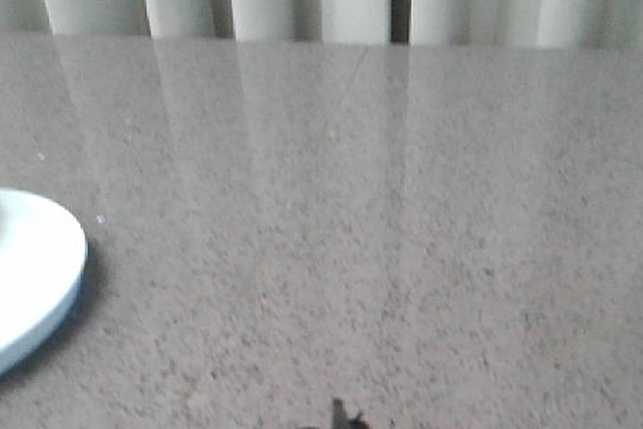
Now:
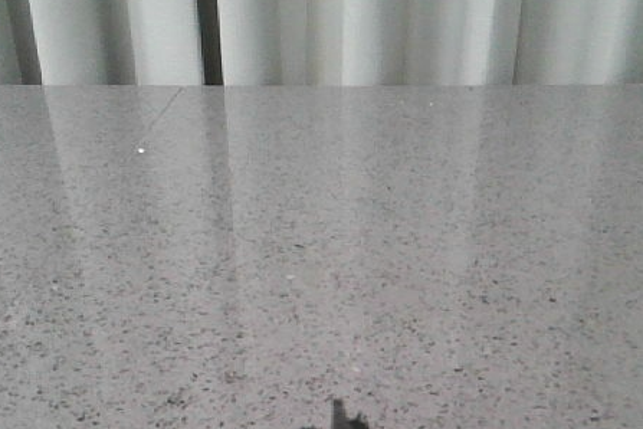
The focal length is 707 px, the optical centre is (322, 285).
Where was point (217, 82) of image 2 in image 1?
[403, 40]
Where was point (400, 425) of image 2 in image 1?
out of view
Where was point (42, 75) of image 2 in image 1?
[234, 26]
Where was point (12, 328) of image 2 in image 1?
[232, 347]
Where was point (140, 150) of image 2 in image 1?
[331, 133]
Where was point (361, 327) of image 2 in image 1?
[551, 383]
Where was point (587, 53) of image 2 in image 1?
out of view
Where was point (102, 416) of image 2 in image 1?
out of view
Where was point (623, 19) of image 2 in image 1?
out of view
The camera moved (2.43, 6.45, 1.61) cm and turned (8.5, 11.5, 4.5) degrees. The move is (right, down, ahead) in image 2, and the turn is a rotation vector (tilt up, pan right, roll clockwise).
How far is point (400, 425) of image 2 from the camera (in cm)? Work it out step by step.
Match in image 1: out of view, so can't triangulate
Estimated depth: about 23.8 cm
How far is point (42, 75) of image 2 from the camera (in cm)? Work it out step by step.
Match in image 1: (234, 26)
Lens distortion: small
With the camera's turn undone = (234, 26) rotated by (-8.5, -11.5, -4.5) degrees = (75, 144)
Shift in y = 144 - 75 = 69 px
Pixels from centre = 144 - 285 = -141 px
Depth = (focal length * move down - pixels from centre * move ahead) / shift = (707 * 6.45 - (-141) * 1.61) / 69 = (4560.15 - (-227.01)) / 69 = 4787.16 / 69 = 69.4 cm
